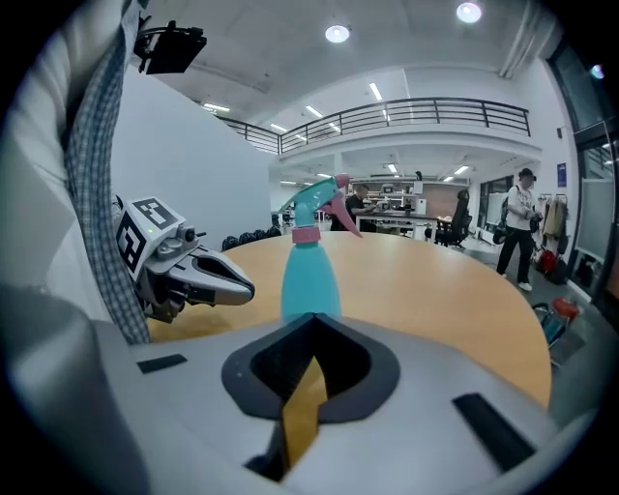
* **deeper of the bottle at (310, 275) and the spot at pixel (215, 327):** The spot at pixel (215, 327)
* **distance from camera to the spot at pixel (221, 169):** 2.1 m
* **the spot at pixel (274, 246) depth value:** 0.6 m
